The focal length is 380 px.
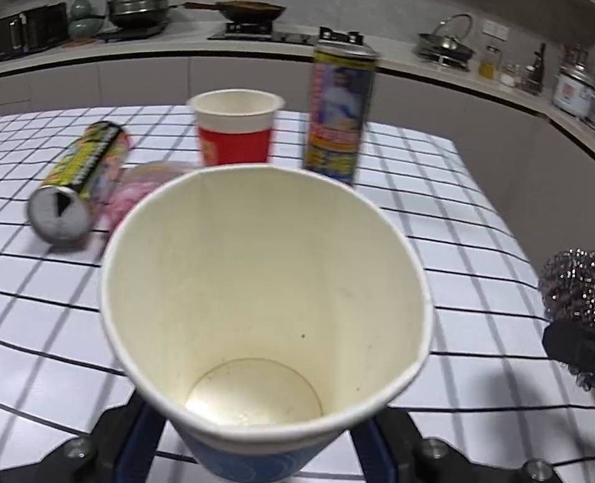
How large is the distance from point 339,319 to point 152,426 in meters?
0.063

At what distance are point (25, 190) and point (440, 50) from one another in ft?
6.162

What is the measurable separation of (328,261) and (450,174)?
1.199 ft

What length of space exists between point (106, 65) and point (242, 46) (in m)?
0.614

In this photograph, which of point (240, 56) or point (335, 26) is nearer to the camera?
point (240, 56)

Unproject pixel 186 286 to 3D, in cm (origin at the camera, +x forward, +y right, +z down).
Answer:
(10.7, -3.2, 1.3)

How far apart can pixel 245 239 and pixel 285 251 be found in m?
0.012

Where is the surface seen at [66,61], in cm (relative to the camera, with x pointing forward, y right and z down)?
(141.0, -104.8, -89.0)

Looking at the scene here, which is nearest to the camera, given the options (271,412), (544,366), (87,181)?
(271,412)

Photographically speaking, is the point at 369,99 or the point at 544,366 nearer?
the point at 544,366

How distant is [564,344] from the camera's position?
0.140 m

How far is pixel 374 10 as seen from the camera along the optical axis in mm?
1748

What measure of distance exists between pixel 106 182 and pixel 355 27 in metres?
1.964

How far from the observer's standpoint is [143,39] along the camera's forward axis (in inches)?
59.15

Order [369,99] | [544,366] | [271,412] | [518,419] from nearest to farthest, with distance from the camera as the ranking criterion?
[271,412]
[518,419]
[544,366]
[369,99]

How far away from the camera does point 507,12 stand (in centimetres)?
164.4

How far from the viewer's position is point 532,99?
1541 millimetres

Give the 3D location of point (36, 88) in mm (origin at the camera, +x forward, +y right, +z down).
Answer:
(1437, -1240, -799)

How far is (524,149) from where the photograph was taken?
1.597 metres

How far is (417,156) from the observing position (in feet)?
1.460

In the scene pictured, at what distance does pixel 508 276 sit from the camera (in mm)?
281

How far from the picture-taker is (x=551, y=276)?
0.156 metres

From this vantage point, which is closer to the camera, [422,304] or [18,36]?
[422,304]
